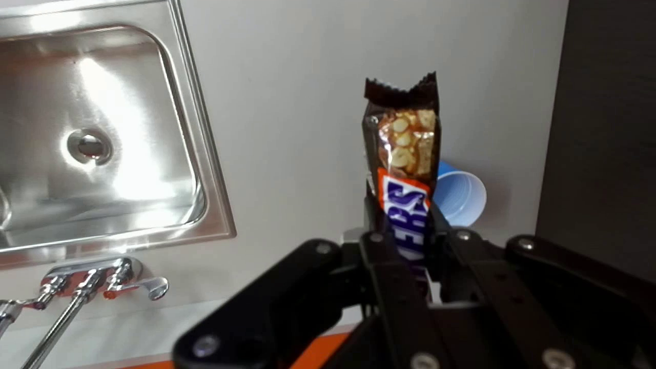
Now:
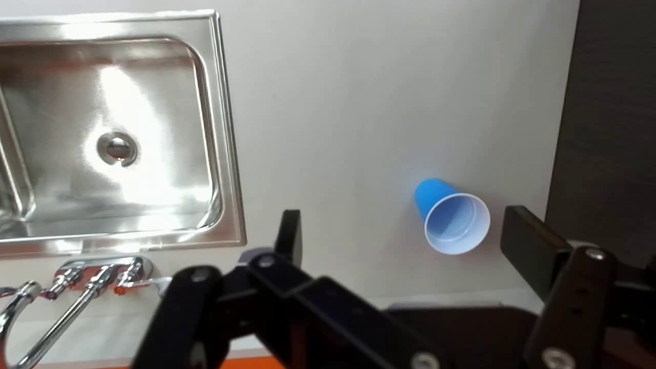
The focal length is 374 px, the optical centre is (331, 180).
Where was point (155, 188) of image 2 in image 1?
[135, 184]
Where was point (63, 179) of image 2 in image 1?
[37, 182]
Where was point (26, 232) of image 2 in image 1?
[7, 242]
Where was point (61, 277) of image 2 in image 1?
[48, 285]
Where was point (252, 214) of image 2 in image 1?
[239, 206]
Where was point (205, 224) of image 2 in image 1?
[189, 220]
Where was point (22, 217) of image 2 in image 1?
[0, 226]
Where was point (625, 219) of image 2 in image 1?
[626, 185]
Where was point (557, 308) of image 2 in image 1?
on the gripper
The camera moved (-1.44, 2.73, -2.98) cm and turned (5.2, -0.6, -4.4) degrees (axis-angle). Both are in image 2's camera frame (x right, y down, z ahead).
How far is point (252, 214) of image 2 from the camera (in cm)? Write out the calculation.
In image 1: (239, 206)
Lens distortion: small
Without the rotation = (239, 206) rotated by (-5.2, 0.6, 4.4) degrees = (239, 233)
Shift in y = 233 - 214 = 19 px
Pixels from centre = 233 - 180 = 53 px
Depth = (focal length · move down - pixels from centre · move ahead) / shift = (374 · 2.73 - 53 · (-2.98)) / 19 = (1021.02 - (-157.94)) / 19 = 1178.96 / 19 = 62.1 cm
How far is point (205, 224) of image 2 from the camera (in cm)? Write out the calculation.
In image 1: (189, 220)
Lens distortion: small
Without the rotation = (189, 220) rotated by (-5.2, 0.6, 4.4) degrees = (188, 243)
Shift in y = 243 - 224 = 19 px
Pixels from centre = 243 - 180 = 63 px
Depth = (focal length · move down - pixels from centre · move ahead) / shift = (374 · 2.73 - 63 · (-2.98)) / 19 = (1021.02 - (-187.74)) / 19 = 1208.76 / 19 = 63.6 cm
